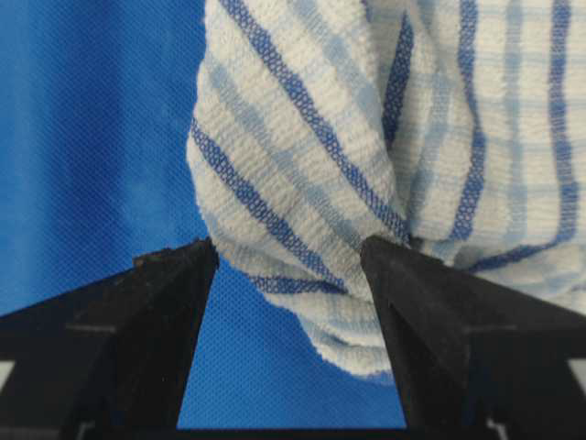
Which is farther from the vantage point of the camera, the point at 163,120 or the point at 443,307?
the point at 163,120

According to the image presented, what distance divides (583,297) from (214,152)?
0.388 feet

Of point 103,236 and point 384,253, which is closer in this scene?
point 384,253

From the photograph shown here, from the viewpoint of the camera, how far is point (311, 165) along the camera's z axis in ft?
0.480

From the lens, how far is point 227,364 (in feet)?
0.641

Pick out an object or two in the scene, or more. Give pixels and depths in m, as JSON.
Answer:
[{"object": "towel", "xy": [366, 120], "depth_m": 0.140}]

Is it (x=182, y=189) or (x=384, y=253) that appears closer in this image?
(x=384, y=253)

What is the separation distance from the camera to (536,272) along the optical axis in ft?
0.563

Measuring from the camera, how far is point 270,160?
145mm

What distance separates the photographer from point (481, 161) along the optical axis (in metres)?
0.169

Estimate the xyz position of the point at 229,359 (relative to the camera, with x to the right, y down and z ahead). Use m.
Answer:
(-0.020, 0.043, 0.195)

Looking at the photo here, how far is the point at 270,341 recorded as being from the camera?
0.638 feet

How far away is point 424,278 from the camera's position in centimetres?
11.6

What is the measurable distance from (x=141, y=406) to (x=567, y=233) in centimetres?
12.8

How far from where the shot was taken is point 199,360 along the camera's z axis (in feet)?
0.642

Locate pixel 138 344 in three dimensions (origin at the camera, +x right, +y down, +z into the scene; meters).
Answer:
(-0.024, 0.018, 0.093)

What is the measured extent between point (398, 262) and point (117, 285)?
0.058 metres

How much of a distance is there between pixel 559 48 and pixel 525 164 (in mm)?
35
